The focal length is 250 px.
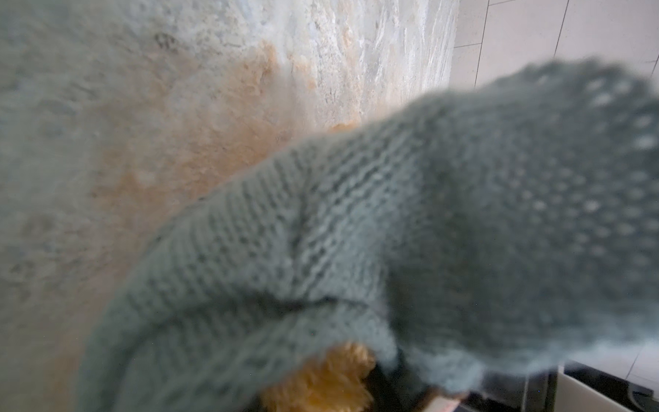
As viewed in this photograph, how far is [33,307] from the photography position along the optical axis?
56 millimetres

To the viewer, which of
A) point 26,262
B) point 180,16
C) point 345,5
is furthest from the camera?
point 345,5

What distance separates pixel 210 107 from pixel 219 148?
14mm

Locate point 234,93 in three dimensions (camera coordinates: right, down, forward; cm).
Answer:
(-3.9, -4.2, 10.0)

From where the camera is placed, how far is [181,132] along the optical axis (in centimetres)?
8.3

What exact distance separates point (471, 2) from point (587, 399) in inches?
25.86

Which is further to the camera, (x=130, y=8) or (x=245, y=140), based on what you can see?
(x=245, y=140)

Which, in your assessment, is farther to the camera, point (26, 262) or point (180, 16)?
point (180, 16)

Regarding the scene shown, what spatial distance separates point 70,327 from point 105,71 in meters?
0.07

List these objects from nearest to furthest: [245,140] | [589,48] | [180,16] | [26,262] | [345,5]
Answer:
[26,262] < [180,16] < [245,140] < [345,5] < [589,48]

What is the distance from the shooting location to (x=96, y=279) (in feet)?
0.22

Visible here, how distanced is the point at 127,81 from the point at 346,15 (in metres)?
0.14

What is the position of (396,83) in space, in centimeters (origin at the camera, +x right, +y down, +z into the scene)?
(6.8, -11.8, 26.6)

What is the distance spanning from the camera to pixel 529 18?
517 mm

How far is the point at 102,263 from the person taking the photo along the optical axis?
6.8 cm

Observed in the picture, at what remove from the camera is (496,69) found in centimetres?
56.0

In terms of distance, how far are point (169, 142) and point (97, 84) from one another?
0.071 feet

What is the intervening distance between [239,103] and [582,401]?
0.751 feet

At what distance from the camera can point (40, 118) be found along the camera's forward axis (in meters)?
0.06

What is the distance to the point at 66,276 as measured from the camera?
2.41 inches

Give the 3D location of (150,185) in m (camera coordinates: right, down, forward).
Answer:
(-0.058, -0.006, 0.077)

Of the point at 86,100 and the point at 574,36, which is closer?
the point at 86,100

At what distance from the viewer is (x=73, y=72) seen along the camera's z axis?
0.06 metres
